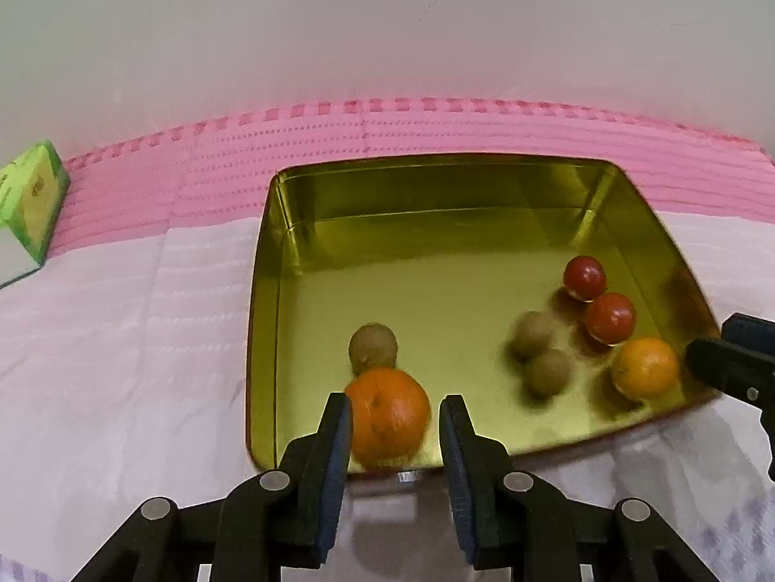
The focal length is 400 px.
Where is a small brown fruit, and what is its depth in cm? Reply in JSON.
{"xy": [375, 347], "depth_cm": 18.8}
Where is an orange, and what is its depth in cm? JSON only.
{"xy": [643, 370], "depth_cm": 17.2}
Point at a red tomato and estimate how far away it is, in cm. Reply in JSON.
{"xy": [611, 314], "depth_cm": 19.6}
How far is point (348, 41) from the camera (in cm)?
30.7
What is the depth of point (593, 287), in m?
0.211
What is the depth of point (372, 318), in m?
0.224
